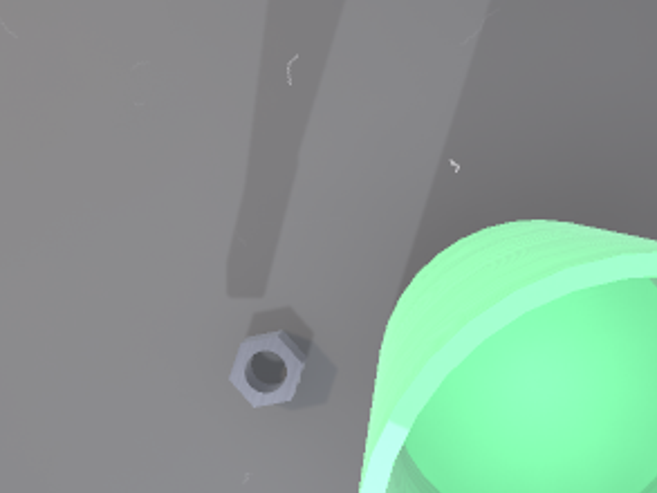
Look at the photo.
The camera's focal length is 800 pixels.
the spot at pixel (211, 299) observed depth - 206 mm.
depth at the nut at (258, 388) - 200 mm.
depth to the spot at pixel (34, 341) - 211 mm.
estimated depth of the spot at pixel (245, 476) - 208 mm.
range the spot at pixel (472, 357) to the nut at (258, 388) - 53 mm.
